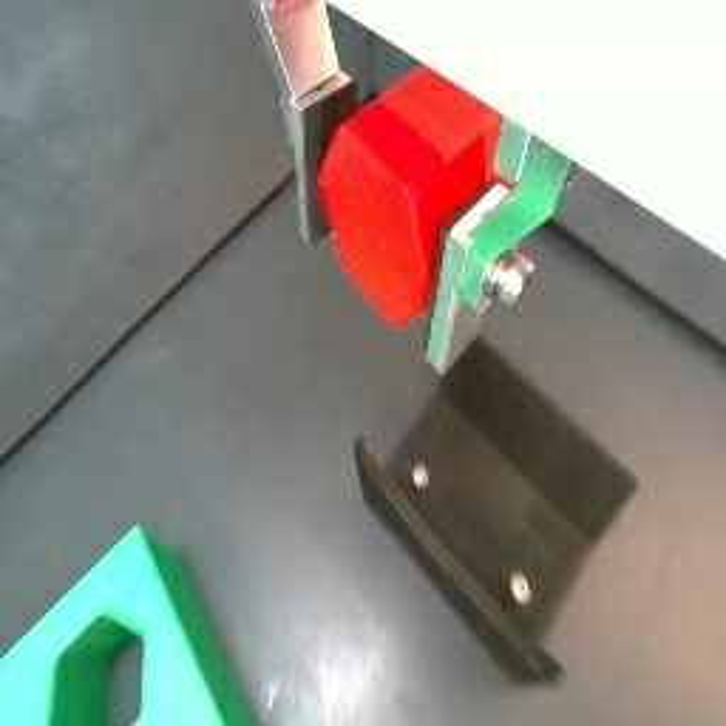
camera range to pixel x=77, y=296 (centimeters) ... 33.5
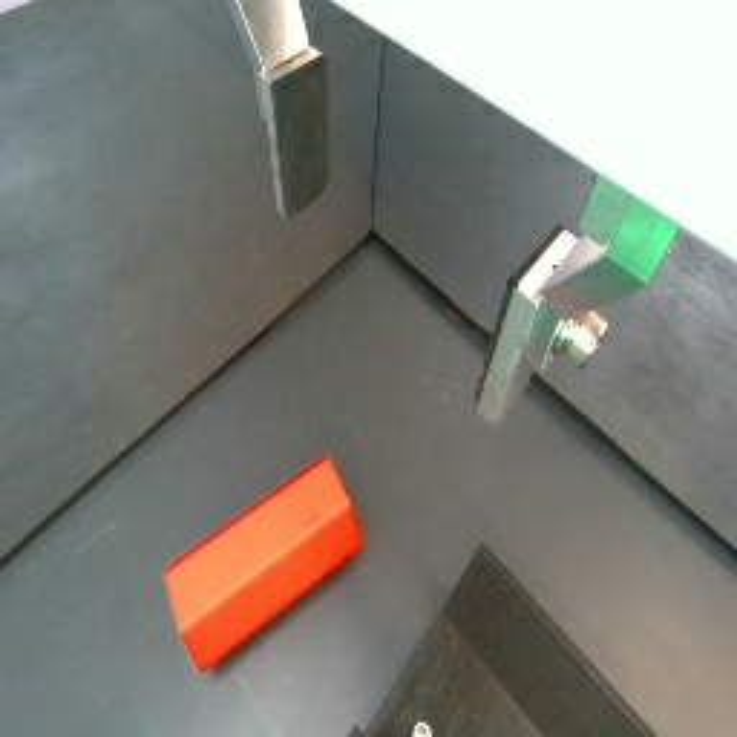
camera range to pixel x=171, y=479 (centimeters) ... 31.0
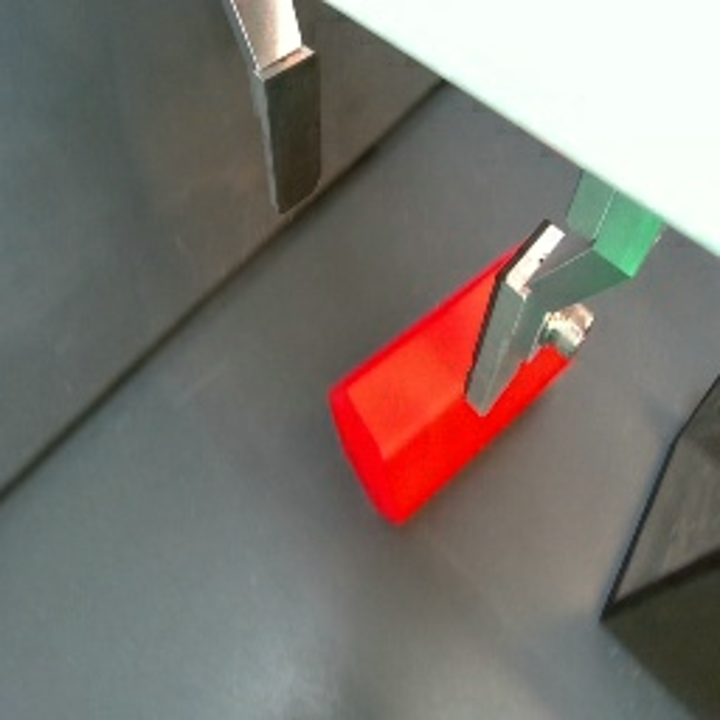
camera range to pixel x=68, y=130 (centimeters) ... 19.2
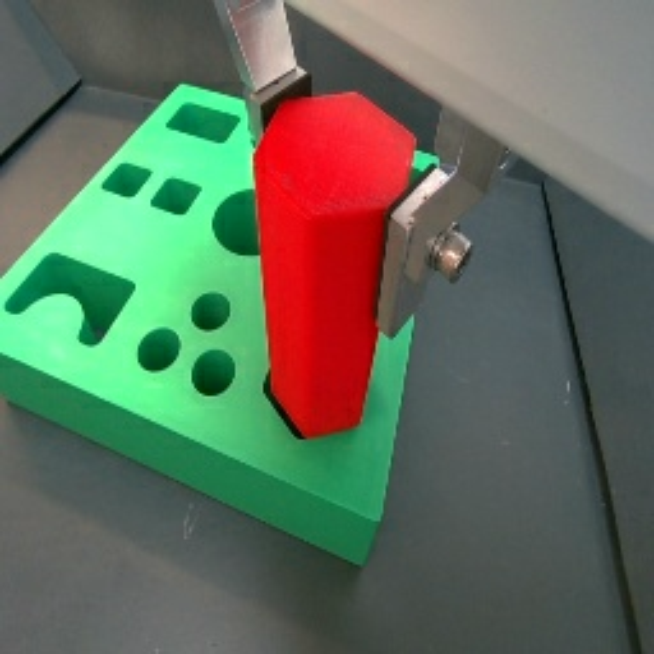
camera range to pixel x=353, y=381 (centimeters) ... 16.8
